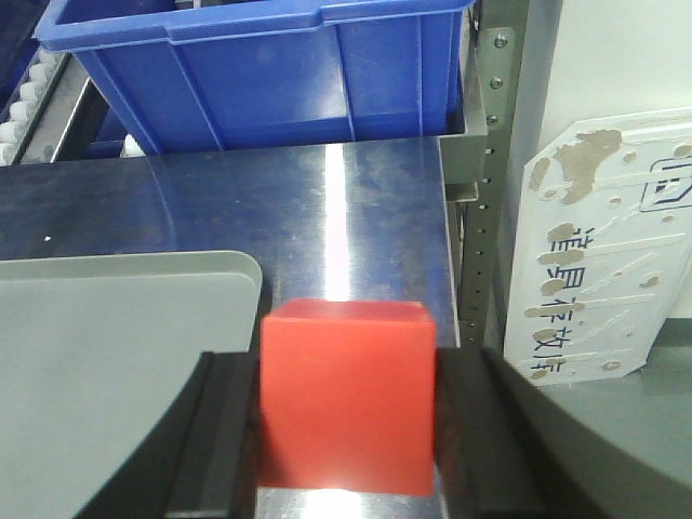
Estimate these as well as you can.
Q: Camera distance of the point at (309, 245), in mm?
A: Its depth is about 426 mm.
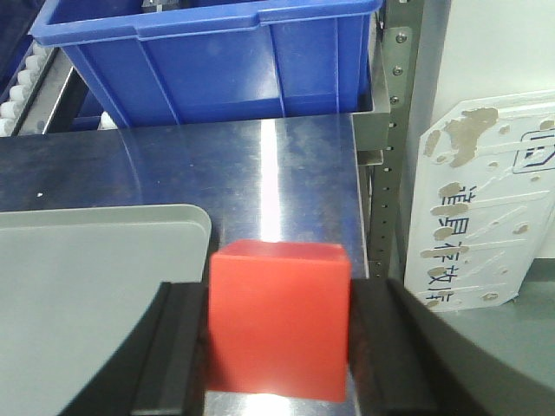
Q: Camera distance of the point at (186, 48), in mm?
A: Its depth is about 444 mm.
